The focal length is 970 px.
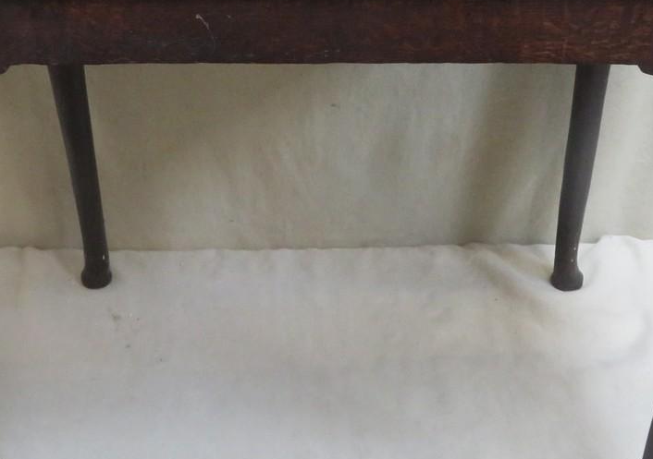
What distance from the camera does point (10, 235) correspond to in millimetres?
1544

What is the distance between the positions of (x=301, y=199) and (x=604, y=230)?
19.2 inches

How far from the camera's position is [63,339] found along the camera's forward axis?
1.38m

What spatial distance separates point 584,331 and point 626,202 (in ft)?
0.85

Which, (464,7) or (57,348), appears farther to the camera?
(57,348)

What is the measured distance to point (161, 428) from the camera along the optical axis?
1.25 metres

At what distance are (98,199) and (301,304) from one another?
33cm

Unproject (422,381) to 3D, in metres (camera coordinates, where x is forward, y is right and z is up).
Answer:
(1.31, 0.13, -0.20)

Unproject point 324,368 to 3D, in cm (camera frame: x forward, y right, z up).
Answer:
(133, 0, -19)

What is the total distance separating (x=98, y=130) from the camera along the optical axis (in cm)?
145

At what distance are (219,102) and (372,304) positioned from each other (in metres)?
0.37

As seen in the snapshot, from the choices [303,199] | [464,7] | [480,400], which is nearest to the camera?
[464,7]

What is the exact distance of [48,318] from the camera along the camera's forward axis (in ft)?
4.64

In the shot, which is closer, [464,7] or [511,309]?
[464,7]

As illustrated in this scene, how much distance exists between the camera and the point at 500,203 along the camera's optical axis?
153cm

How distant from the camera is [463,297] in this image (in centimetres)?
145

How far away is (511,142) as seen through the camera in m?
1.47

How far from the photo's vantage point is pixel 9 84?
4.57 ft

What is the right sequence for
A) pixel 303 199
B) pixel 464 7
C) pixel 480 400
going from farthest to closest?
pixel 303 199, pixel 480 400, pixel 464 7

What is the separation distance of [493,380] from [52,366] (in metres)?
0.59

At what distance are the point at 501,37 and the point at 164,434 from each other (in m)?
0.72

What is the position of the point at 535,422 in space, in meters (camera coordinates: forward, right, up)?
(1.25, 0.26, -0.24)
